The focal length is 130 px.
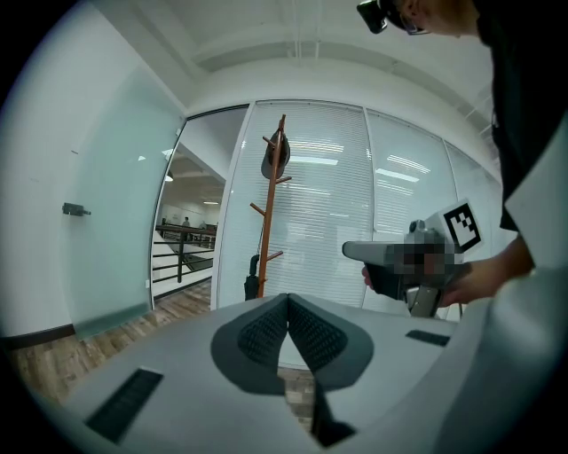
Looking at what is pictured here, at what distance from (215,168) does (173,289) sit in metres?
2.127

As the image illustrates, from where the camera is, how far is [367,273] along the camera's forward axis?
187 mm

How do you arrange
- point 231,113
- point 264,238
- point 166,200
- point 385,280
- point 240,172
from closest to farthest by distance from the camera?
point 385,280
point 264,238
point 240,172
point 231,113
point 166,200

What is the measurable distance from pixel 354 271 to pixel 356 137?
3.383 ft

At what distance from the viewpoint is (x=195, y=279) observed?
2.057m

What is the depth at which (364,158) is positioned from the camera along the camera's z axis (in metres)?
0.864

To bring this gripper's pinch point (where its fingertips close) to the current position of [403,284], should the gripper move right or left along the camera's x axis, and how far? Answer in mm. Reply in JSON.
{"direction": "right", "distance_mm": 177}

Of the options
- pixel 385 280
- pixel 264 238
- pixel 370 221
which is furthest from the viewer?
pixel 370 221

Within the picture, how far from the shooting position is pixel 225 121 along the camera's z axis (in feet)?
4.357

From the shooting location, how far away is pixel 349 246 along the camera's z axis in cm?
18.7

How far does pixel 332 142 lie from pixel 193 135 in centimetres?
178.2

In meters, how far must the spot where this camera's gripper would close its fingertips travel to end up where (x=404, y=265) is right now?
0.153

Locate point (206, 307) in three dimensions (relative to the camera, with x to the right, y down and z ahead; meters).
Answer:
(-0.964, 0.993, 1.377)

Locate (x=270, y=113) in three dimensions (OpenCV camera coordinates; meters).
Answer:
(-0.128, -1.039, 1.005)

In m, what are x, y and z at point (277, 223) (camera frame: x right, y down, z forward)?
(-0.047, -0.023, 0.901)

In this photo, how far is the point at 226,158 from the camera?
8.066 feet

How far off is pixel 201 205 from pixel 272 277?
104.62 inches

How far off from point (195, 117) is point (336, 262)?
2.066 meters

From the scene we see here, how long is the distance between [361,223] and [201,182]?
321.0 centimetres

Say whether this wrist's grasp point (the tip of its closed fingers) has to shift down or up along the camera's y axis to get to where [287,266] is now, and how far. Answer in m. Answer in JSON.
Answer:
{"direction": "down", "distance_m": 0.206}

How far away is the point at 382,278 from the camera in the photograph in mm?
173

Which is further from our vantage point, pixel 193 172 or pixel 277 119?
pixel 193 172

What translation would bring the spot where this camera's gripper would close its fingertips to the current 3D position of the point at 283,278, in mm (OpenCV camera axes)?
(-13, 291, 748)

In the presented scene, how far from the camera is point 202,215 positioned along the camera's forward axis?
8.805ft

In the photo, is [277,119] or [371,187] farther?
[277,119]

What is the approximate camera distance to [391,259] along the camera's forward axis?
0.142 metres

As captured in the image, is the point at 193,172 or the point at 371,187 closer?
the point at 371,187
